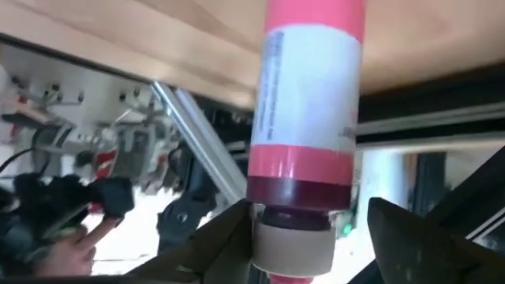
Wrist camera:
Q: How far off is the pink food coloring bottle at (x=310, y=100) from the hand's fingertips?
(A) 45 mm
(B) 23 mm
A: A
